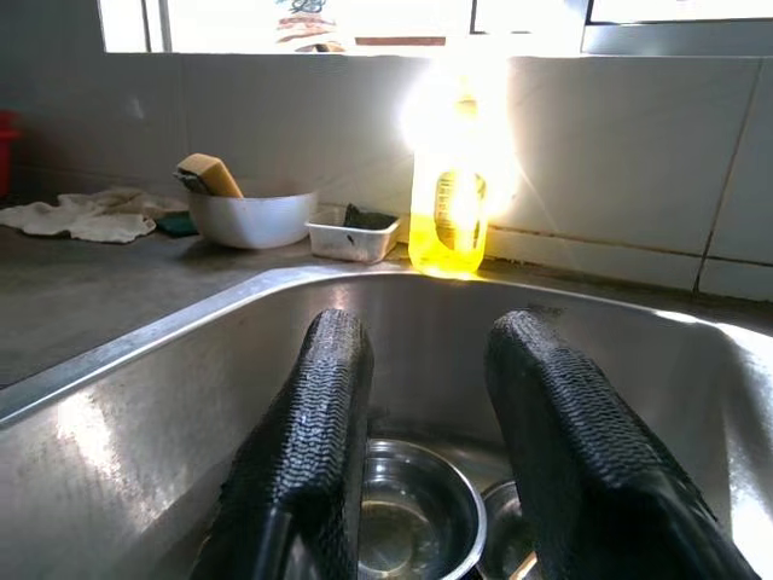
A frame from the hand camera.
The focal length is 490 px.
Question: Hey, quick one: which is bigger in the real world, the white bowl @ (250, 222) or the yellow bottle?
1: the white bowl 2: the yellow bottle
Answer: 2

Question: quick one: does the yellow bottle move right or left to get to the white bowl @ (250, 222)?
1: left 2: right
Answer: 1

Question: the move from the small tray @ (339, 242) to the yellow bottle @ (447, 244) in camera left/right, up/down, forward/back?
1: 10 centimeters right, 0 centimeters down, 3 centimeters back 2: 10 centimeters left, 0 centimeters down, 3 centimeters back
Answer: 1

